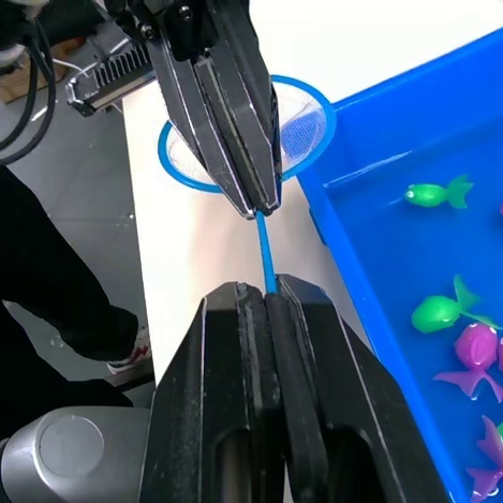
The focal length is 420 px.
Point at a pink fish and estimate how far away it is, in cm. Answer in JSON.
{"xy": [477, 342], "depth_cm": 20.2}
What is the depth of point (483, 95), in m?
0.265
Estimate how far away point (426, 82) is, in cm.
25.3
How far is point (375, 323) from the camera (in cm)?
17.7
